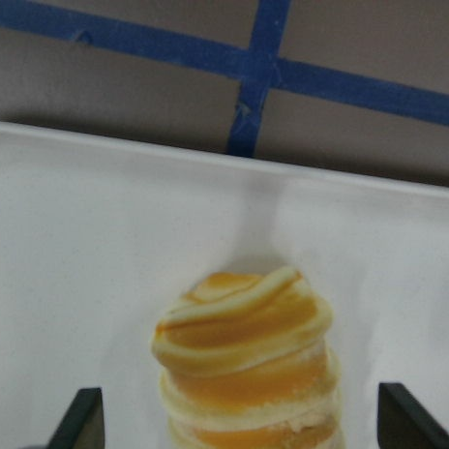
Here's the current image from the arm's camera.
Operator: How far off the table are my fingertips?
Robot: About 0.030 m.
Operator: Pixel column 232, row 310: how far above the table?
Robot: About 0.029 m.
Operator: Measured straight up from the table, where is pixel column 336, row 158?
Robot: About 0.000 m.
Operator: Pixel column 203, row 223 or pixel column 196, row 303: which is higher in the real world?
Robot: Pixel column 196, row 303.
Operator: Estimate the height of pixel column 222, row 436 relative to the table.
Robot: About 0.042 m.
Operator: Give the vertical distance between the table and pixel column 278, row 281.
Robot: About 0.022 m.
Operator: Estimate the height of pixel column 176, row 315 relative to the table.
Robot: About 0.025 m.
